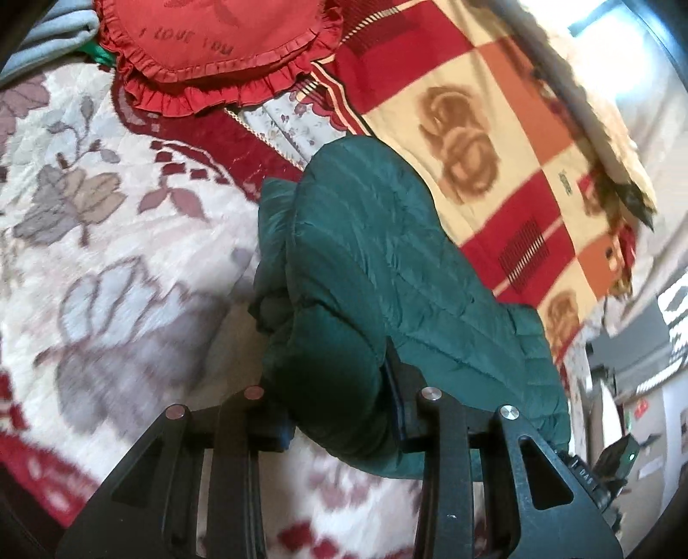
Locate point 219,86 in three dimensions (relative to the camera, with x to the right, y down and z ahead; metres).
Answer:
(-0.171, -0.276, 0.271)

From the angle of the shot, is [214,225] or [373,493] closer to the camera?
[373,493]

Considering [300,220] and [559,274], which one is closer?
[300,220]

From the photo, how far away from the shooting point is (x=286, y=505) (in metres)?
0.133

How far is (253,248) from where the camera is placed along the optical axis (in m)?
0.224

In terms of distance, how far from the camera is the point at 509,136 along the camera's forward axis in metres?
0.354

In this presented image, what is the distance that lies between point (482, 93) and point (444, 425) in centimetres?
49.7

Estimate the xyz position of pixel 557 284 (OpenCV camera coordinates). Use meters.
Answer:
(0.526, 0.007, 0.487)

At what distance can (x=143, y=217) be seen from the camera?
0.606 ft

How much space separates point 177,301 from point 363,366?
0.142 m

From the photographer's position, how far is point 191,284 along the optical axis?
174 mm

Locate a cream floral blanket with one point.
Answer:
(108, 258)

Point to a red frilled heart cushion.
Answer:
[207, 47]

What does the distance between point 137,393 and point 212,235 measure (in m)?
0.147

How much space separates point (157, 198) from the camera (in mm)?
204

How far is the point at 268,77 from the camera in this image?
0.973 ft

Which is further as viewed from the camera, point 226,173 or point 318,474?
point 226,173

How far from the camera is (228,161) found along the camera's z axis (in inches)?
11.63

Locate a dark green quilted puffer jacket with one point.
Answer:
[387, 267]
